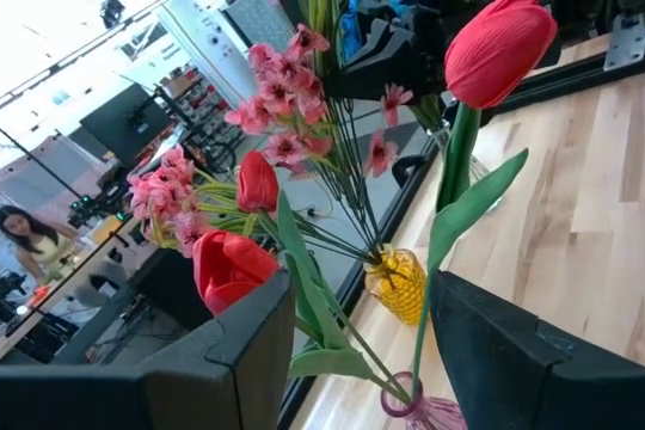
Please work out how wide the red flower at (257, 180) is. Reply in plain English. The red flower at (257, 180) is roughly 26 mm across.
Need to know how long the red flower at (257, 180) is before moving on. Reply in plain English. A ruler laid along the red flower at (257, 180) would read about 42 mm.
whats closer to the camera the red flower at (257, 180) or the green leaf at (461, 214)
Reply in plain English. Between the red flower at (257, 180) and the green leaf at (461, 214), the one more in the foreground is the green leaf.
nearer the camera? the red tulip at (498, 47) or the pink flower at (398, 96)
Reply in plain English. Between the red tulip at (498, 47) and the pink flower at (398, 96), the lens is nearest to the red tulip.
